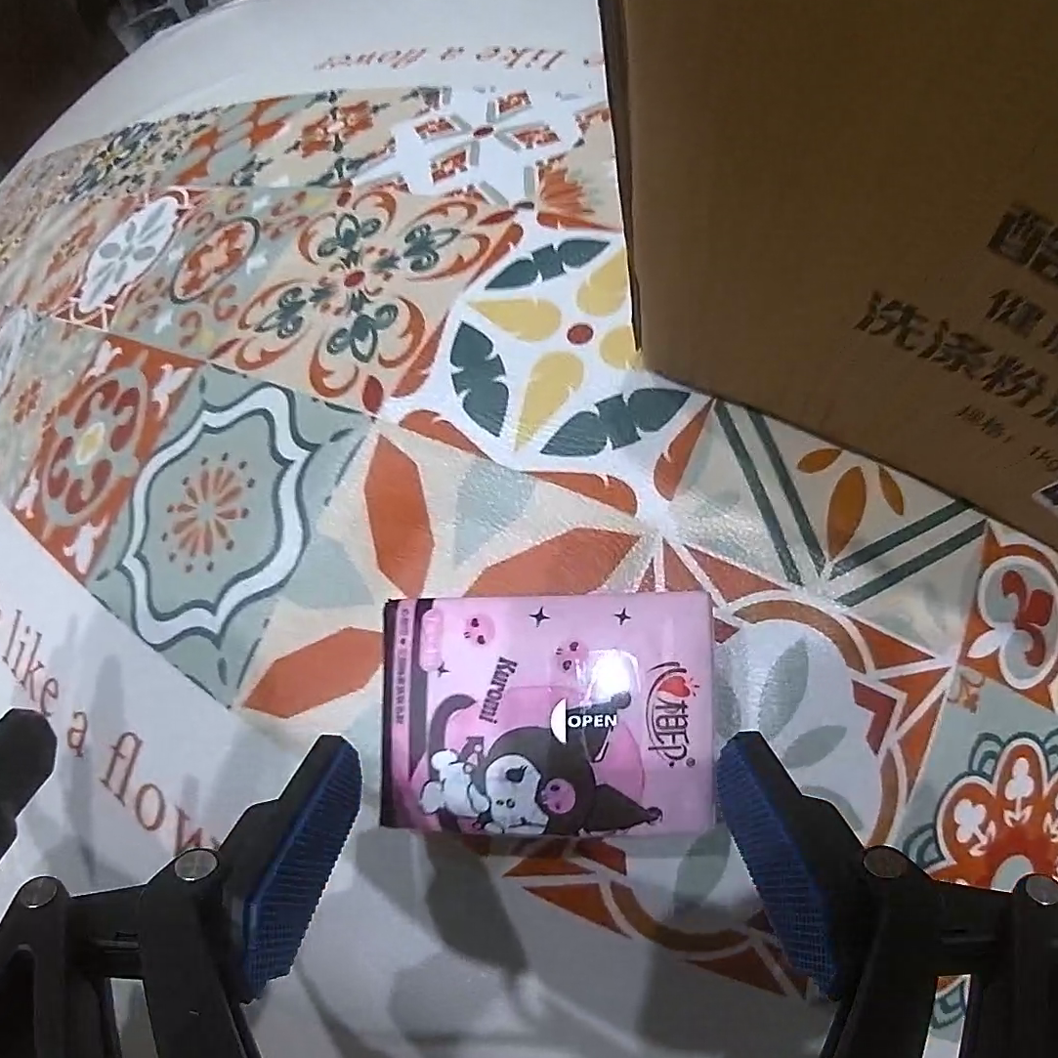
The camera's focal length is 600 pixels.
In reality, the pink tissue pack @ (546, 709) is 6.9 centimetres wide.
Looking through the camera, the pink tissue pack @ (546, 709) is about 11.9 centimetres away.
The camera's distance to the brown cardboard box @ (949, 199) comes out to 6.4 centimetres.
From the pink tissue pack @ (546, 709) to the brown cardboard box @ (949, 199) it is 12.0 centimetres.
